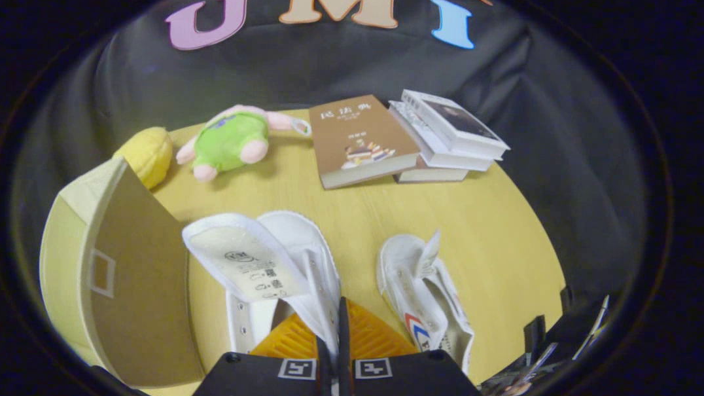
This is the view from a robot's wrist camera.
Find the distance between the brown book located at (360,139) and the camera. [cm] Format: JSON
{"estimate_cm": 37.6}
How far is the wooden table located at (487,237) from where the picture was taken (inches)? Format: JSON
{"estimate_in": 13.4}
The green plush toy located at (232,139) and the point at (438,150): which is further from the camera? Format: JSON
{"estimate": "point at (438,150)"}
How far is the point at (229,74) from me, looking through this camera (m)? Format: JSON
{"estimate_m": 0.496}
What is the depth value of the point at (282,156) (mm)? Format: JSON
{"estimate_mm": 399}
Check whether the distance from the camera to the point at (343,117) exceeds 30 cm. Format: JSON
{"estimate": true}
